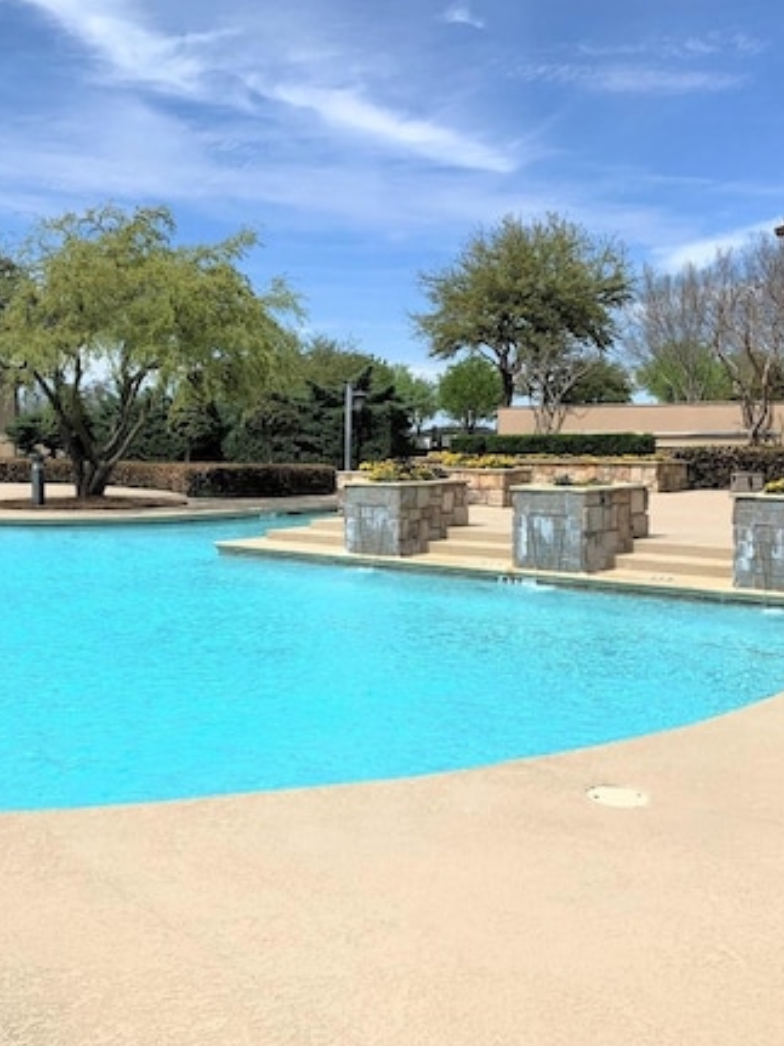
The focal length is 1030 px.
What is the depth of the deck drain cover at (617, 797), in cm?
390.8
